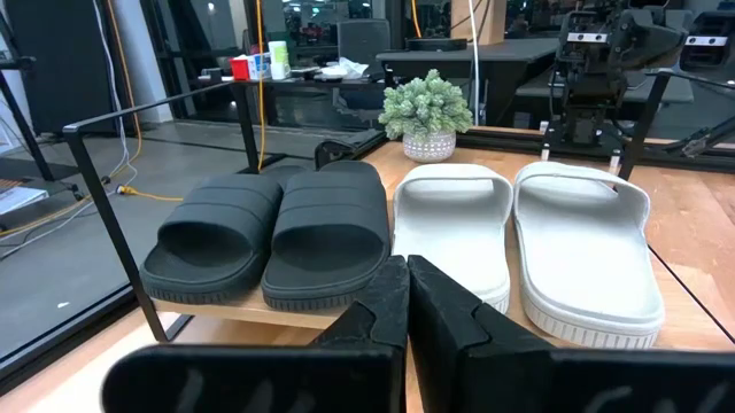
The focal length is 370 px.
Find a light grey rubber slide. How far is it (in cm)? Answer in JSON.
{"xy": [593, 302], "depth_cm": 22.5}
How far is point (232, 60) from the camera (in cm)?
212.8
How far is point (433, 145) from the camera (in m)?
0.631
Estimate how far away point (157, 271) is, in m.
0.269
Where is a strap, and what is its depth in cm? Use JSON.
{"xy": [552, 170], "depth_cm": 34.4}
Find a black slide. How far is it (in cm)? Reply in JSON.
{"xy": [330, 247], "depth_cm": 27.8}
